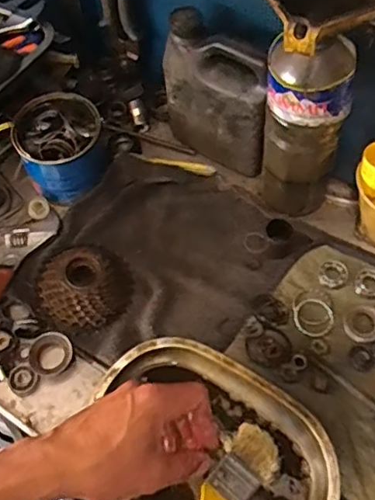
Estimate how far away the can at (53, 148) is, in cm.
69.2
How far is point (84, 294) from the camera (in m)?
0.61
